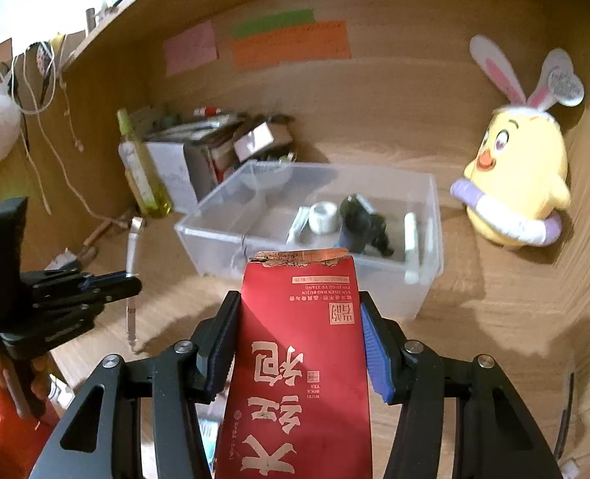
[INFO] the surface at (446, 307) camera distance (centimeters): 21.3
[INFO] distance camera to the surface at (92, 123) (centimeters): 36.1
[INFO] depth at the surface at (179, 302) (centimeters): 27.3
